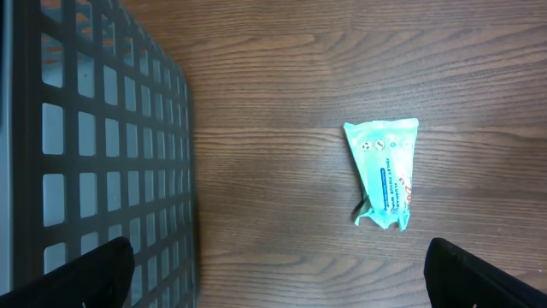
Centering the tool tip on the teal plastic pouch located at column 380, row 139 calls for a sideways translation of thirteen centimetres to the right.
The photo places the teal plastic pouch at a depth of thirty-three centimetres.
